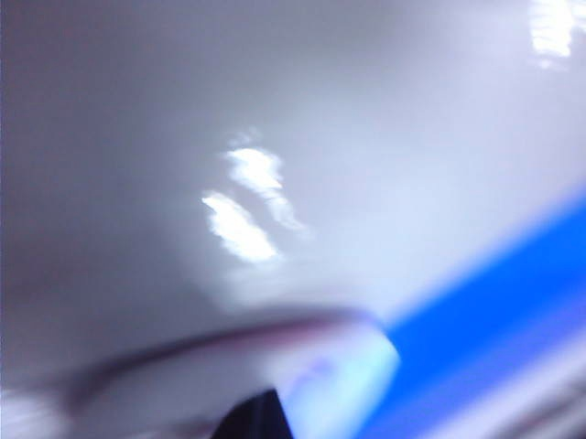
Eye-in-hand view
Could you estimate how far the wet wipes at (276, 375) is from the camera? Looks like 10.2 cm.
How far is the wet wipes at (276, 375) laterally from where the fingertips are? That's 0.3 cm right.
